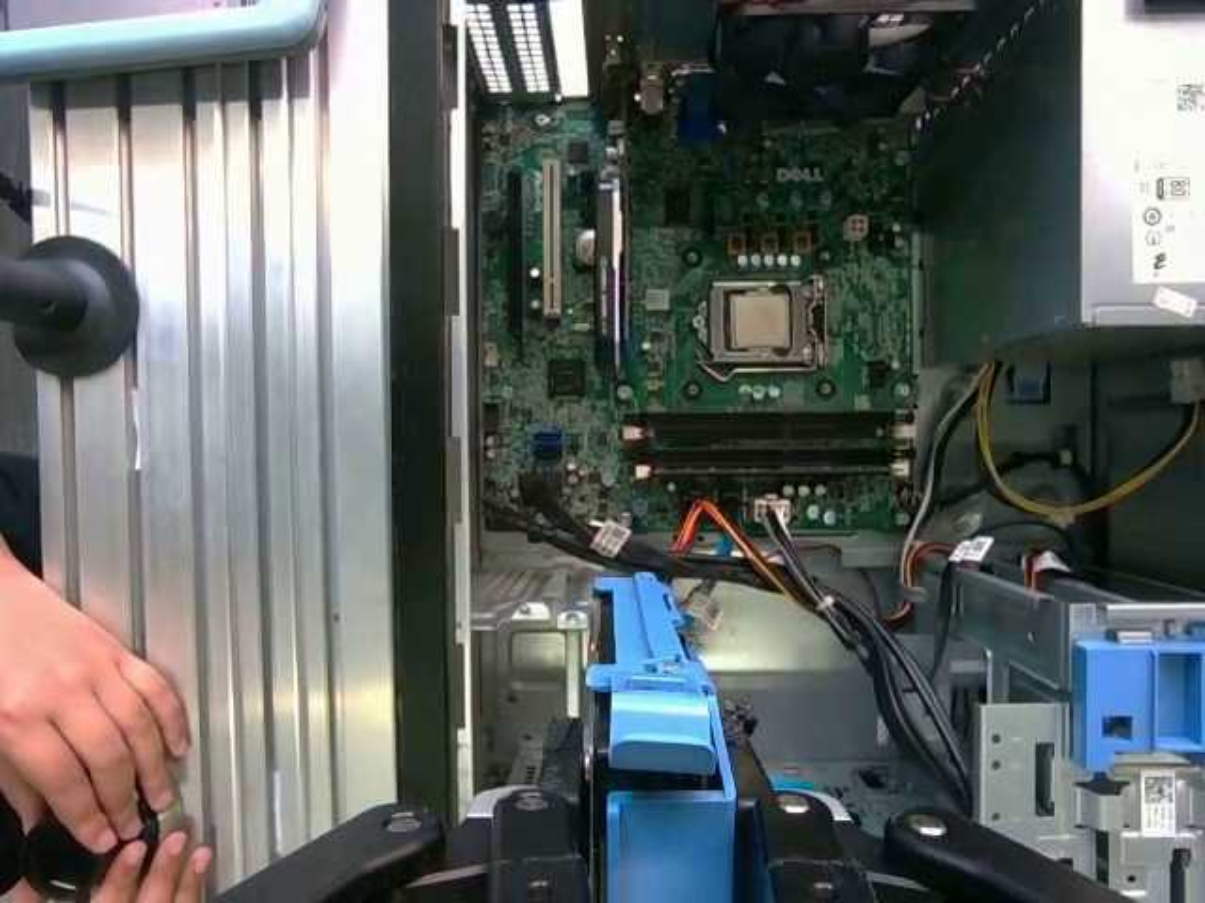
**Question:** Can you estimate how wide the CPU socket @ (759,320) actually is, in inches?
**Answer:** 2.3 in

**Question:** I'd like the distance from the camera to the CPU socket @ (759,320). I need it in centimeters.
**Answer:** 41.5 cm

